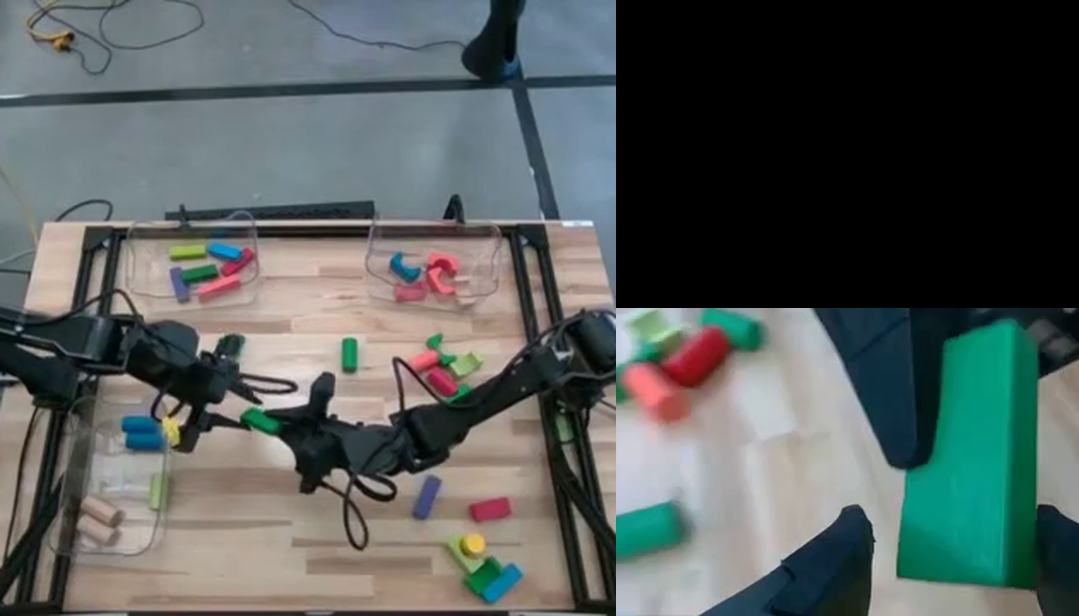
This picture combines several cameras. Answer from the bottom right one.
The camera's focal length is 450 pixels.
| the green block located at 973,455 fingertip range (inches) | 0.8 |
